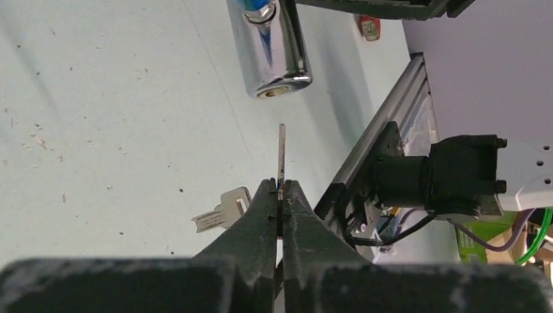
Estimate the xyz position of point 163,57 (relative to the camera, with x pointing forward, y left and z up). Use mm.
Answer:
(253, 71, 62)

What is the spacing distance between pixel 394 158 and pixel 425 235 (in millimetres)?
270

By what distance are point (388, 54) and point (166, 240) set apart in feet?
1.437

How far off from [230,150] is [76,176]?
11.7cm

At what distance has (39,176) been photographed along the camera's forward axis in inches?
7.65

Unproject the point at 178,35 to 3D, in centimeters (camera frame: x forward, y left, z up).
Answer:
(26.3, 6.4, 8.0)

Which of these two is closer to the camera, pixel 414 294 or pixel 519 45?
pixel 414 294

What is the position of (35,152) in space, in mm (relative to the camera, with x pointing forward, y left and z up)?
(193, 114, 2)

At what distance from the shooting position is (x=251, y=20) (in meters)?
0.131

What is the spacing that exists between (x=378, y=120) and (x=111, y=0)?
1.254 feet

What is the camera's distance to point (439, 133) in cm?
76.6

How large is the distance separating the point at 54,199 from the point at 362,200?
334 millimetres

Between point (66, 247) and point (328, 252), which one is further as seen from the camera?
point (66, 247)

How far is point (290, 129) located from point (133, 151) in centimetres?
16.4

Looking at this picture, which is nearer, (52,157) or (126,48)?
(52,157)

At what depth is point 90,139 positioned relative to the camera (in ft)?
0.704

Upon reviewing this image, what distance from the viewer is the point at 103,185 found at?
221mm

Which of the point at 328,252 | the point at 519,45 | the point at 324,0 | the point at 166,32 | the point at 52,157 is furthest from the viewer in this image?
the point at 519,45

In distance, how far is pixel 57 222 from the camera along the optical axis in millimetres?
201

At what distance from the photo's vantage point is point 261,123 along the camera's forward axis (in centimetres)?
33.3

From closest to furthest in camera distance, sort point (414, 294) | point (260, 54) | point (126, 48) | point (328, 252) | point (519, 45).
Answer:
1. point (414, 294)
2. point (328, 252)
3. point (260, 54)
4. point (126, 48)
5. point (519, 45)

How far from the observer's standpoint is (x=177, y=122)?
0.860 ft

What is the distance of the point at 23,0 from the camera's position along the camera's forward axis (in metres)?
0.188
